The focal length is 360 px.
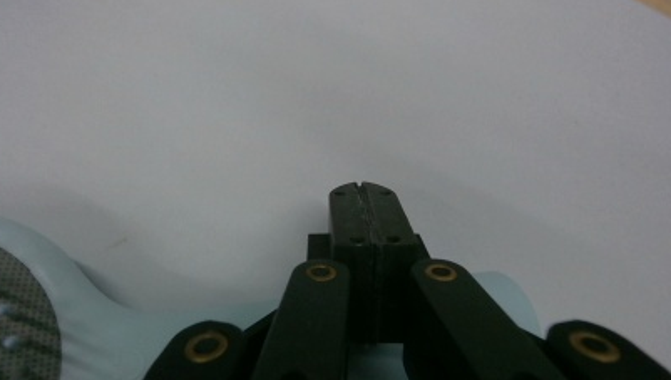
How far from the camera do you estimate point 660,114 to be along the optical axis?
0.175 metres

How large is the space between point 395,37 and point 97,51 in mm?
116

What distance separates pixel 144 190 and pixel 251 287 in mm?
46

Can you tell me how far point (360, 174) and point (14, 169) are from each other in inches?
4.29

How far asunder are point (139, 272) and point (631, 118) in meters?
0.213

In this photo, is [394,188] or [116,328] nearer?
[116,328]

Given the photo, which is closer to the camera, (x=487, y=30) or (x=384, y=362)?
(x=384, y=362)

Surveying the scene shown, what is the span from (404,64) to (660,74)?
0.450 ft

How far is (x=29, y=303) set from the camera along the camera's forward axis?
0.250 feet

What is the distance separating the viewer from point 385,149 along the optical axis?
0.137 meters

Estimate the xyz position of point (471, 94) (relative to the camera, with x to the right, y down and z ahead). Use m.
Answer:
(0.057, -0.040, 0.155)

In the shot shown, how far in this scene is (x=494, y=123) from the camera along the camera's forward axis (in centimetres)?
15.2

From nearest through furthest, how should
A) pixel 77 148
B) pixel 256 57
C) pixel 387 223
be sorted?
pixel 387 223 → pixel 77 148 → pixel 256 57

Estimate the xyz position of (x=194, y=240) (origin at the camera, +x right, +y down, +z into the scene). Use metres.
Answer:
(-0.043, 0.016, 0.111)

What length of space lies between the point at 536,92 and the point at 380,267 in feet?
0.430

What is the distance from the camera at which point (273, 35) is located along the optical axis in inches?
5.69

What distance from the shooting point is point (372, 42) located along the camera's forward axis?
154 millimetres

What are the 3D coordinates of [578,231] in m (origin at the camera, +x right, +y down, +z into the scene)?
(0.094, 0.016, 0.142)

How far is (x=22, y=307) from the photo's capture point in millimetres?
76

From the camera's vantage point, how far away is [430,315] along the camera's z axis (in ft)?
0.210

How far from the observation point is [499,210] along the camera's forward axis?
138 millimetres

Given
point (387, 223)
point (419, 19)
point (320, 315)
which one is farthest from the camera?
point (419, 19)
